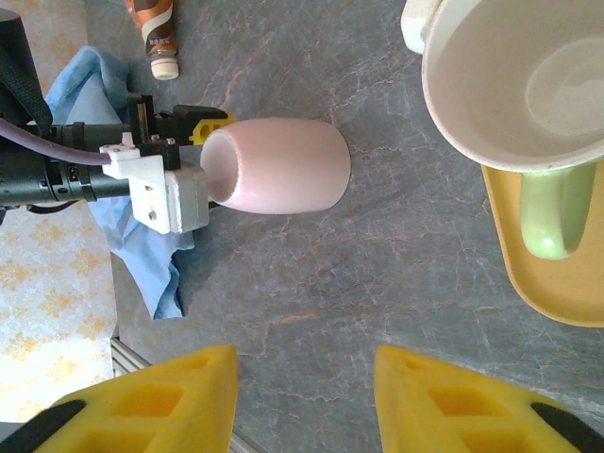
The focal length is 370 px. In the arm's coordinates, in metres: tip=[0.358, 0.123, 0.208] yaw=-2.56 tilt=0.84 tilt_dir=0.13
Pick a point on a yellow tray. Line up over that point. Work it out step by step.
Yellow tray: pixel (564, 290)
Spot straight below the gripper: (520, 255)
Offset right in the picture ≈ 0.023 m
Offset up in the picture ≈ -0.018 m
Picture right, in the arm's axes = (cos(yaw), sin(yaw)) = (cos(-2.56), sin(-2.56)) = (-0.836, -0.549)
Picture up, in the arm's axes = (-sin(yaw), cos(yaw)) = (0.549, -0.836)
Move = offset right · picture right + offset up · picture up = 0.023 · (-0.836, -0.549) + (-0.018) · (0.549, -0.836) = (-0.029, 0.002) m
New position = tip + move = (0.358, 0.123) + (-0.029, 0.002) = (0.329, 0.125) m
Distance to move = √((-0.029)² + 0.002²) = 0.029 m
Lined up before moving (within 0.02 m)? 0.029 ≥ 0.02, so no
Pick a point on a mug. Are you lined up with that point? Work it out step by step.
Mug: pixel (269, 165)
Spot straight below the gripper: (520, 255)
Offset right in the picture ≈ -0.145 m
Offset up in the picture ≈ 0.055 m
Picture right, in the arm's axes = (cos(yaw), sin(yaw)) = (cos(-2.56), sin(-2.56)) = (-0.836, -0.549)
Picture up, in the arm's axes = (-sin(yaw), cos(yaw)) = (0.549, -0.836)
Move = offset right · picture right + offset up · picture up = -0.145 · (-0.836, -0.549) + 0.055 · (0.549, -0.836) = (0.151, 0.034) m
New position = tip + move = (0.358, 0.123) + (0.151, 0.034) = (0.509, 0.157) m
Distance to move = √(0.151² + 0.034²) = 0.155 m
Lined up (within 0.02 m)? 0.155 ≥ 0.02, so no
